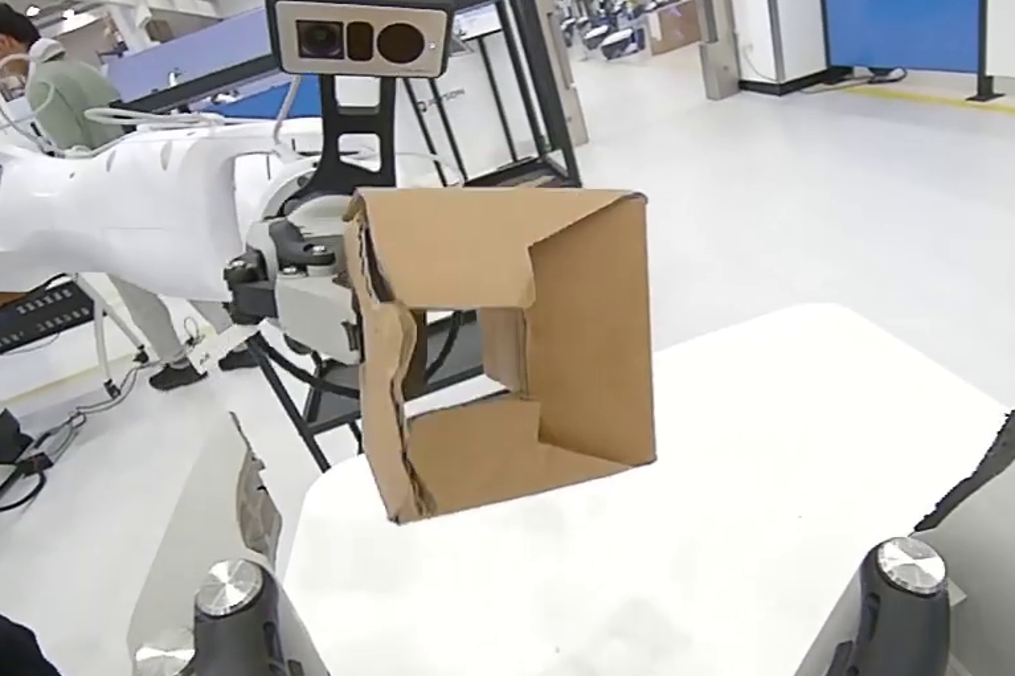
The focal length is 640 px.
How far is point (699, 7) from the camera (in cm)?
415.7
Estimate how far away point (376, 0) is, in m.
0.228
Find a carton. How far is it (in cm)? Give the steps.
Position in the image: (520, 349)
Opposite edges: (491, 188), (505, 501)
Span in the image = sqrt((505 - 491)**2 + (501 - 188)**2) = 313 px
Physical span ~ 8.2 cm
Distance from the camera = focal length * physical span / span in the image = 640 * 8.2 / 313 = 16.8 cm
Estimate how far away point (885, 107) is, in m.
3.521
